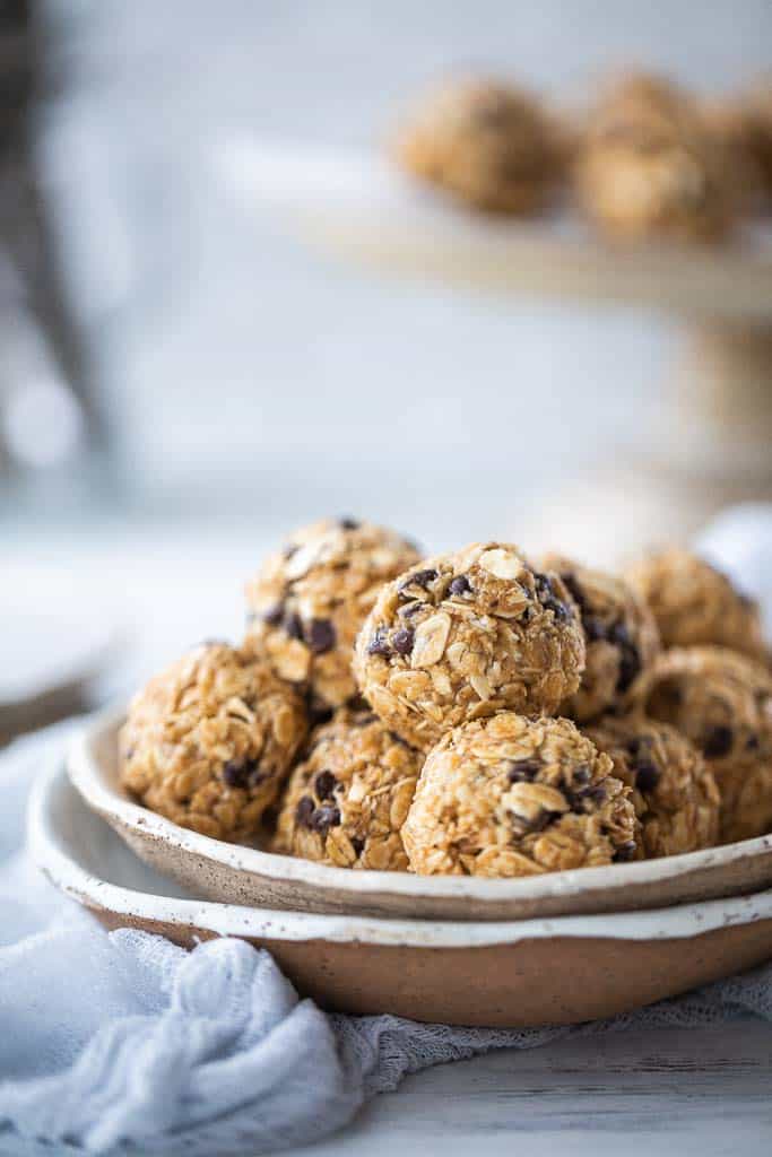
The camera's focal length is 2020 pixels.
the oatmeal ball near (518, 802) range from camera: 349 mm
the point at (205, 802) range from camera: 390 mm
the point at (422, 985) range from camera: 357 mm
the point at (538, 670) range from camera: 365 mm
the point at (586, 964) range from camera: 350 mm
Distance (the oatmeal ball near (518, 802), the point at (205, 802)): 71 mm
